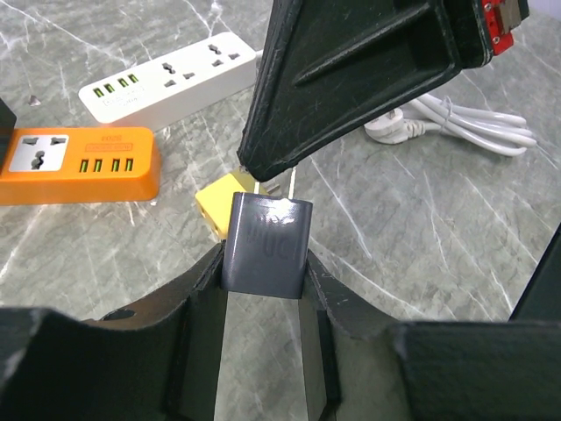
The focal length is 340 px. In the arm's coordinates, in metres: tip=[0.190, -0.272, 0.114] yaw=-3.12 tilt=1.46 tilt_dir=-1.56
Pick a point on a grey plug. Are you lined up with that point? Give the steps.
Grey plug: at (265, 235)
Spot straight below the gripper: (265, 253)
Error right in the image ≈ -0.002 m
Error up in the image ≈ -0.005 m (measured parallel to the ground, though from here the point appears above the landing spot)
Image right, in the arm's axes = (cos(yaw), sin(yaw)) = (cos(-3.12), sin(-3.12)) = (-1.000, -0.022)
Image up, in the arm's axes = (-sin(yaw), cos(yaw)) = (0.022, -1.000)
Move = error right · image right + error up · image up = -0.002 · (-1.000, -0.022) + (-0.005) · (0.022, -1.000) = (0.002, 0.005) m
Target = tip + move = (0.190, -0.272) + (0.002, 0.005) = (0.192, -0.267) m
Distance to move = √(0.002² + 0.005²) = 0.005 m
Lined up (within 0.02 m)? 0.005 < 0.02, so yes
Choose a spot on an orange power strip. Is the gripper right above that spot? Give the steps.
Orange power strip: at (79, 164)
Spot straight below the gripper: (265, 253)
Error right in the image ≈ -0.132 m
Error up in the image ≈ 0.094 m
Image right, in the arm's axes = (cos(yaw), sin(yaw)) = (cos(-3.12), sin(-3.12)) = (-1.000, -0.022)
Image up, in the arm's axes = (-sin(yaw), cos(yaw)) = (0.022, -1.000)
Move = error right · image right + error up · image up = -0.132 · (-1.000, -0.022) + 0.094 · (0.022, -1.000) = (0.134, -0.091) m
Target = tip + move = (0.190, -0.272) + (0.134, -0.091) = (0.324, -0.363) m
Distance to move = √(0.134² + (-0.091)²) = 0.162 m
Lined up (within 0.02 m)? 0.162 ≥ 0.02, so no
